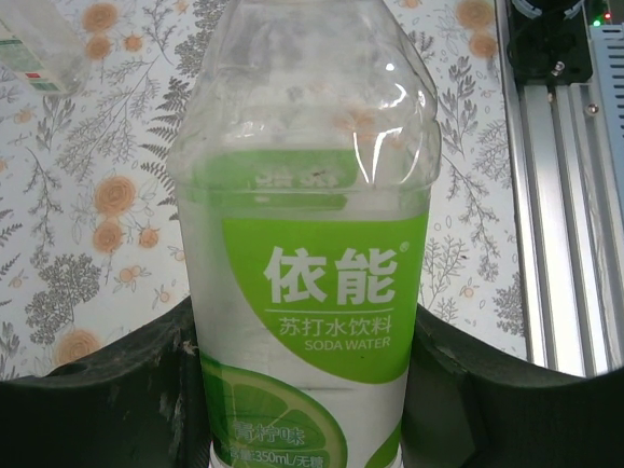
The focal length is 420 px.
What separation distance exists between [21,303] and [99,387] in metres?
0.390

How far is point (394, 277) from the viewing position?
0.086m

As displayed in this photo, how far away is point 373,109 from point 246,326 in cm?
5.1

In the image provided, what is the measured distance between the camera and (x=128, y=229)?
38.7 centimetres

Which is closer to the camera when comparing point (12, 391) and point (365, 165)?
point (12, 391)

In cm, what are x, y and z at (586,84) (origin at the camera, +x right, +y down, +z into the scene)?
(26.8, -14.6, 41.7)

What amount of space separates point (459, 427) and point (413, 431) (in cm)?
3.5

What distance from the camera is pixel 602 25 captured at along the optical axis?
43.9 centimetres

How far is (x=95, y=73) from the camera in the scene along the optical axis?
17.24 inches

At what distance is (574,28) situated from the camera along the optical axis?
0.423m

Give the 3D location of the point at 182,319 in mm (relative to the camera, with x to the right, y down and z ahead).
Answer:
(-33, 22, 107)

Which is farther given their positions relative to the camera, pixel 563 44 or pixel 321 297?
pixel 563 44

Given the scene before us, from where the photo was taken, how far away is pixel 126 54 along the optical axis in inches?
17.45

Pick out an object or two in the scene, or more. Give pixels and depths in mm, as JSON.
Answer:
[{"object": "aluminium rail", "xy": [584, 216], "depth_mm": 380}, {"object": "green label", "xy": [309, 248], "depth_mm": 82}]

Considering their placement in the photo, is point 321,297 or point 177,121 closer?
point 321,297

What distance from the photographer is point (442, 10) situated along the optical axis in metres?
0.448

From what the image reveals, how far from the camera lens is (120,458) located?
6.5 centimetres

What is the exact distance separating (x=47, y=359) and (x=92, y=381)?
14.23 inches
